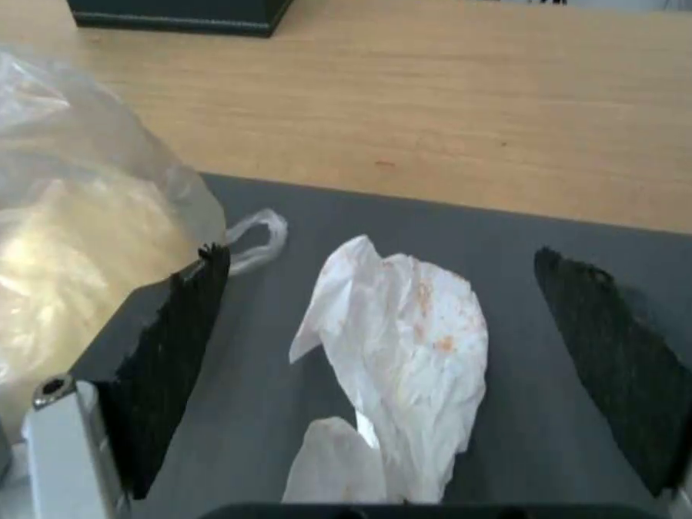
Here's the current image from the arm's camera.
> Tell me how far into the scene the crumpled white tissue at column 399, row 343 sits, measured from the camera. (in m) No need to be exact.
0.12 m.
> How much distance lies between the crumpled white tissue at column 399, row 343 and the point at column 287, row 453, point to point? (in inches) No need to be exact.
~2 in
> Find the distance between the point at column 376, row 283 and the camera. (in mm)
It's about 125 mm away.
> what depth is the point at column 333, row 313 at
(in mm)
Roughly 119 mm.
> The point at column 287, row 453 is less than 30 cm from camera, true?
Yes
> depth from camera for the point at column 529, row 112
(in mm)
Approximately 268 mm.
